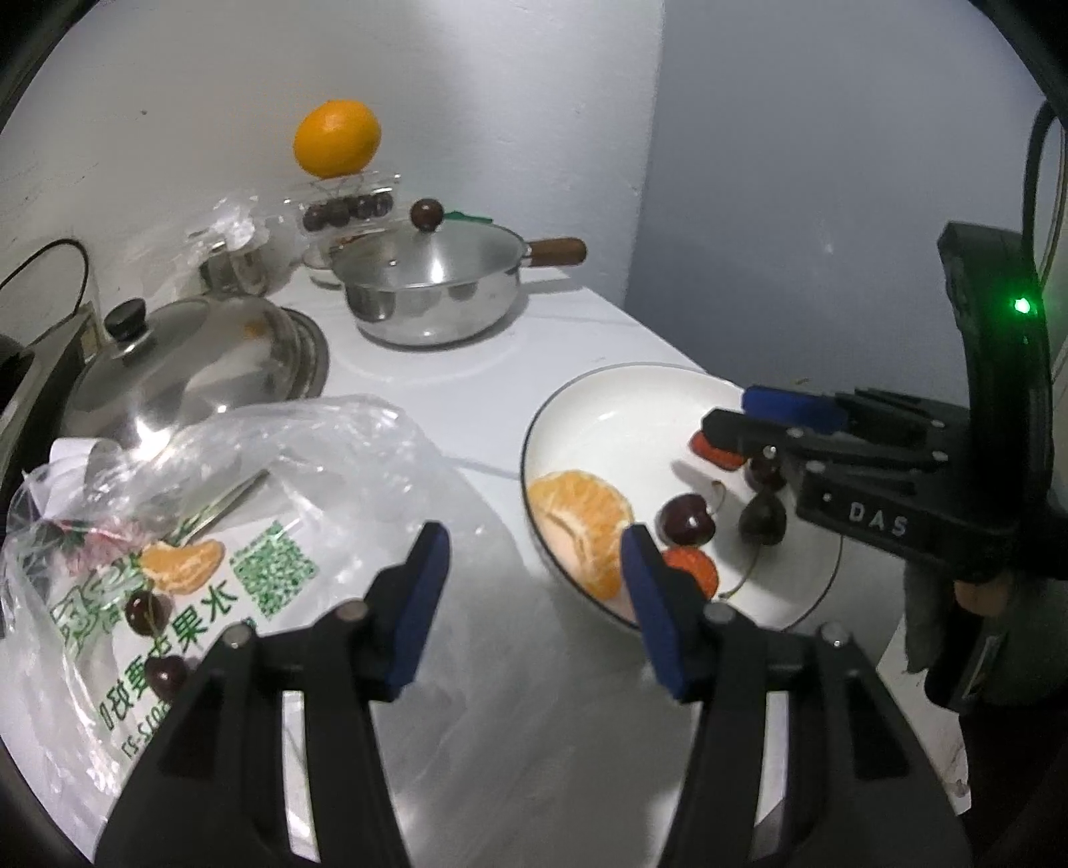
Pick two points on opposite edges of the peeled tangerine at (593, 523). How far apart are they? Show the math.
Actual size ≈ 4.1 cm
Endpoints: (552, 554), (626, 500)
Apparent size = √((626 − 552)² + (554 − 500)²) = 92 px
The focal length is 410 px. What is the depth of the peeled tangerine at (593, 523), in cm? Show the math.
Depth = focal length × actual size ÷ apparent size = 410 × 4.1 ÷ 92 = 18.3 cm
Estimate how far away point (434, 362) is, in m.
0.311
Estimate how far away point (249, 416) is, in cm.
16.3
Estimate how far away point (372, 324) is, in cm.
29.8
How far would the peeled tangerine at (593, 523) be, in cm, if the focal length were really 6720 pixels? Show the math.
Depth = focal length × actual size ÷ apparent size = 6720 × 4.1 ÷ 92 = 299.5 cm
